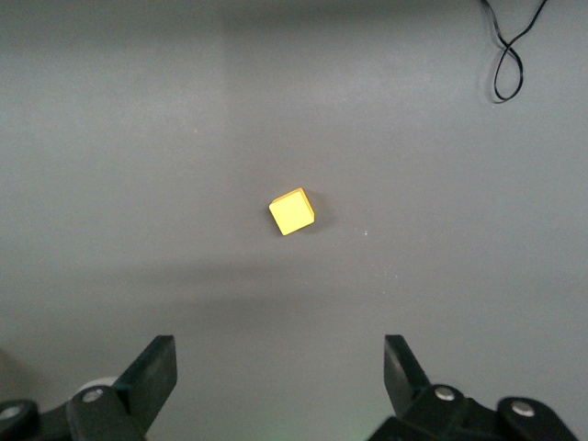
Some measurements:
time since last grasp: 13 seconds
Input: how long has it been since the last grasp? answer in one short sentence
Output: it's been 13 seconds since the last grasp.
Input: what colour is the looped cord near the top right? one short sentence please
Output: the cord is black.
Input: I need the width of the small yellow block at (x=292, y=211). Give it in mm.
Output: 57 mm
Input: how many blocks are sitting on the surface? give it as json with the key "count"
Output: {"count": 1}
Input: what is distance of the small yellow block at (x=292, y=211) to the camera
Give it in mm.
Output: 515 mm
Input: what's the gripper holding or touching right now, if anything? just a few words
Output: nothing at all
